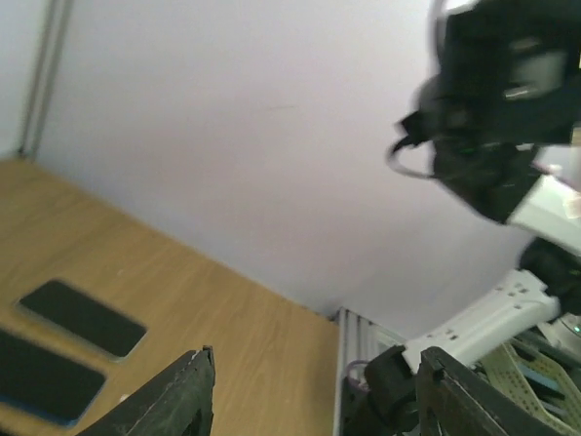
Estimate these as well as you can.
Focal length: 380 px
Counting only the direction the gripper points, the blue-edged black phone at <44, 383> is ahead of the jaw tips by 21.9 cm.
The blue-edged black phone at <44, 383> lies to the gripper's left.
In the eye-in-hand camera, the up/down gap between the gripper's aim and the blue-edged black phone at <44, 383> is 24.0 cm down.
